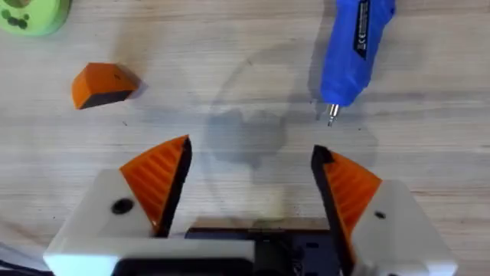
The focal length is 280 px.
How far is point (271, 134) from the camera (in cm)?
32.1
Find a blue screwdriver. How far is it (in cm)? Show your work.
Location: (363, 18)
Edge pixels: (326, 56), (372, 65)
Apparent span = sqrt((372 - 326)^2 + (65 - 56)^2) = 47 px
True span ≈ 4.3 cm
Depth = focal length * true span / apparent span = 280 * 4.3 / 47 = 25.6 cm
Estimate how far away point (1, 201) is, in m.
0.357
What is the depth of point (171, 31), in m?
0.303
